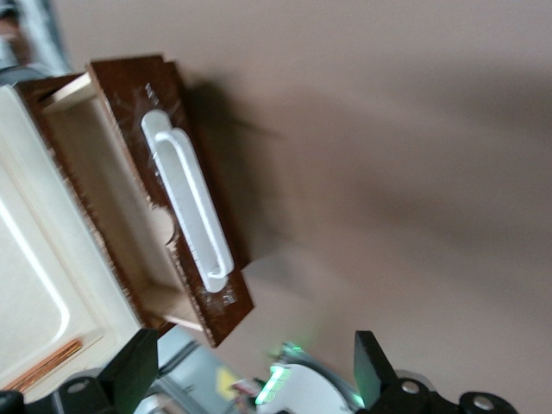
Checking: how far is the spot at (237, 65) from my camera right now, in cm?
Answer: 42.4 cm
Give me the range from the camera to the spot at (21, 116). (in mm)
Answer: 362 mm
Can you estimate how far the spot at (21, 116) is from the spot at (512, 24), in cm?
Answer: 47.0 cm
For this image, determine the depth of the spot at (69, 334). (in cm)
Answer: 39.3 cm
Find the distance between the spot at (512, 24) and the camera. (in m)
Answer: 0.250 m
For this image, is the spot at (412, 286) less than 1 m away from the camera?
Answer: Yes
